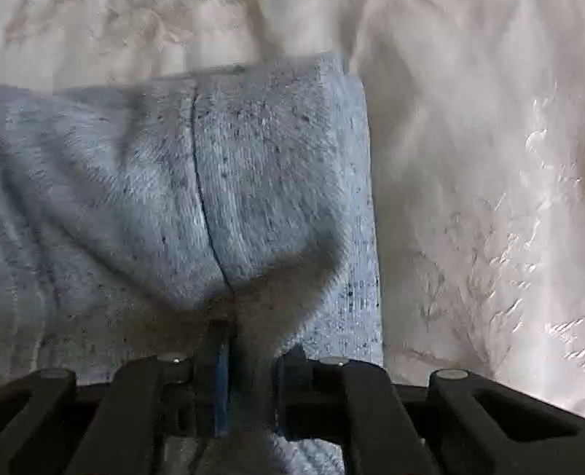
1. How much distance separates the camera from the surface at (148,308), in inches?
6.0
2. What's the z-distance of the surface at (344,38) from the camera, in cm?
23.1
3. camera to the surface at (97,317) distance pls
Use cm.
15.5
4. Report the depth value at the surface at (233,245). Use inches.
5.7
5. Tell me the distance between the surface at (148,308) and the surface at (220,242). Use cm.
3.0
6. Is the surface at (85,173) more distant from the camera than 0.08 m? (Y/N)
Y
